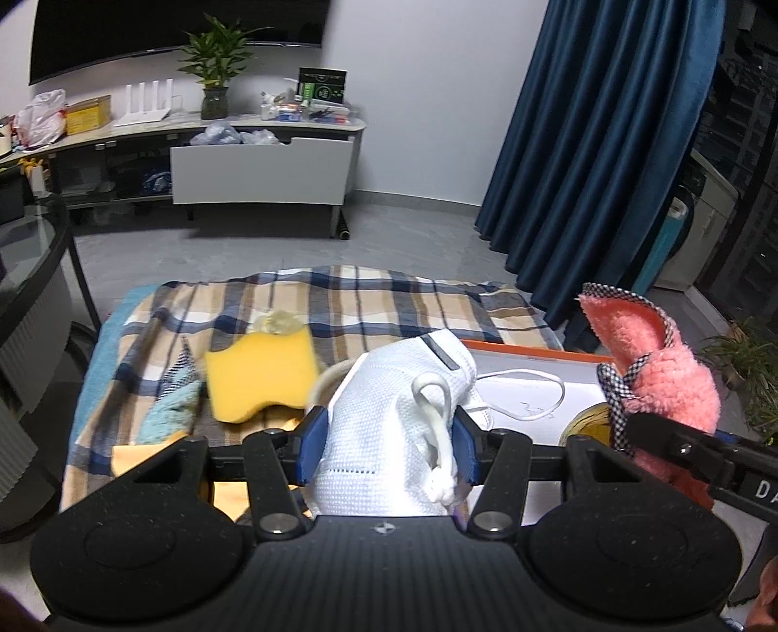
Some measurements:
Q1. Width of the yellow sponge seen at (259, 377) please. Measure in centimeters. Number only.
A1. 6.0

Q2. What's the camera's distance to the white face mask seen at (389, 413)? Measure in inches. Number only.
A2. 4.7

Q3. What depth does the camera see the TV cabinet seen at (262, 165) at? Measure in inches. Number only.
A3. 37.3

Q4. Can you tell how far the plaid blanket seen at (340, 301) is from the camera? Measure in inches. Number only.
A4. 17.1

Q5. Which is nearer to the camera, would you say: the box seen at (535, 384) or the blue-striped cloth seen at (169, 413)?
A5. blue-striped cloth

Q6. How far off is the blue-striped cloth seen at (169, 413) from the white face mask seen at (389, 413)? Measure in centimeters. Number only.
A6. 20.7

